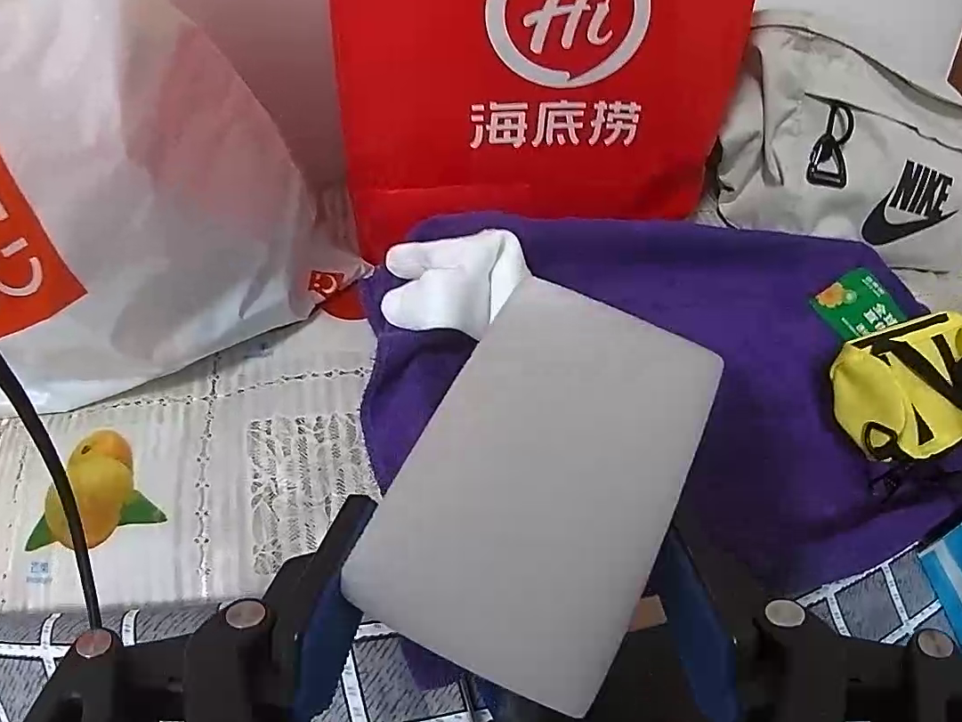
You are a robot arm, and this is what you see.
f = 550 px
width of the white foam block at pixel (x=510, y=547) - 5 cm
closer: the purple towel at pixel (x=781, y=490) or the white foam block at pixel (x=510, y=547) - the white foam block
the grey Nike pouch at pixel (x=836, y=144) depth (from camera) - 32 cm
